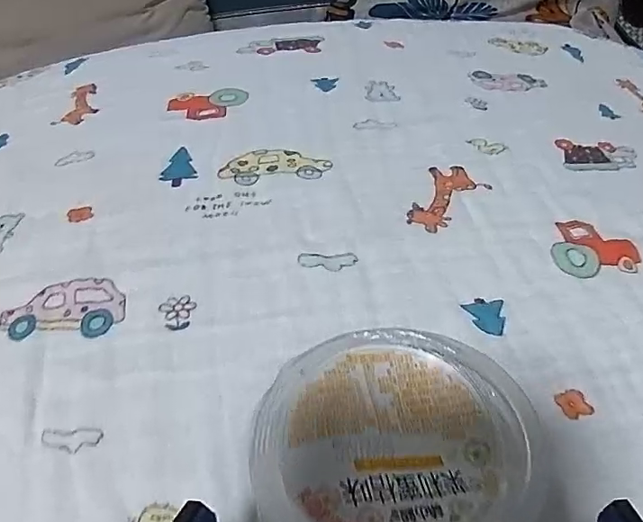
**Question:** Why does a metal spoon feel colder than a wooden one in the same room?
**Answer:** Metal conducts heat away from your hand faster than wood does.

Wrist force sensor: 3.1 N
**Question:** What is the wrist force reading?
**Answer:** 3.1 N

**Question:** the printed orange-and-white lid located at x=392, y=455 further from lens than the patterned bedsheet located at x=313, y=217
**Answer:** no

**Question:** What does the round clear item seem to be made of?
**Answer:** It seems to be made of transparent plastic.

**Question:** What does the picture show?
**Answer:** A round, clear lid or container with orange and black printing sits on a white cloth patterned with cartoon cars, giraffes, trees and tractors.

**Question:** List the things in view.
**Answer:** There is a round clear printed lid or container, a white patterned cloth, some fabric items at the back, and two dark gripper tips at the bottom edge.

